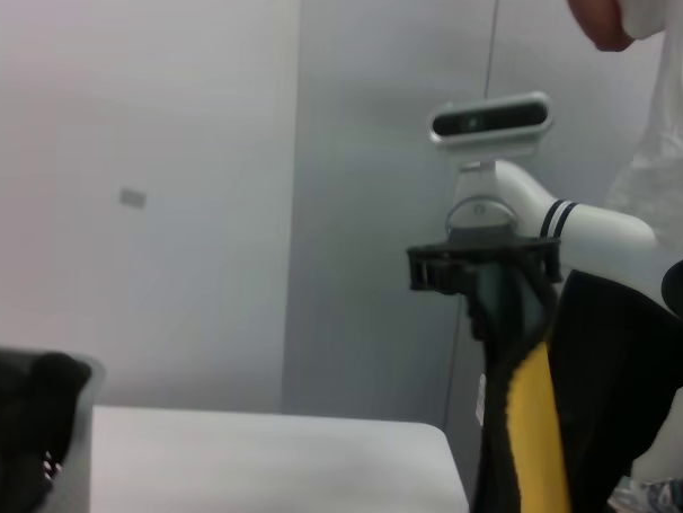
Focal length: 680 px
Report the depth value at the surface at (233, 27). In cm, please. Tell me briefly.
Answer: Depth: 80.3 cm.
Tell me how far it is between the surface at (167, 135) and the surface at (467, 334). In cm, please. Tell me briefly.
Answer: Somewhere around 84.0 cm.
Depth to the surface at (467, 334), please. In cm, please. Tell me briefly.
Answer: Close to 144.1 cm.
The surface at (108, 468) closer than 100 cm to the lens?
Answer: Yes.
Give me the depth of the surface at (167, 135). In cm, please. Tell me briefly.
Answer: Its depth is about 81.5 cm.
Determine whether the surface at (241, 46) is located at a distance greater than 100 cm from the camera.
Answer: No.
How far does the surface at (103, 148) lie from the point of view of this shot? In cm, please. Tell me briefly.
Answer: Roughly 80.0 cm from the viewpoint.
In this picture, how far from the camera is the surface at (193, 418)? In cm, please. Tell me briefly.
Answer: Estimated at 82.4 cm.
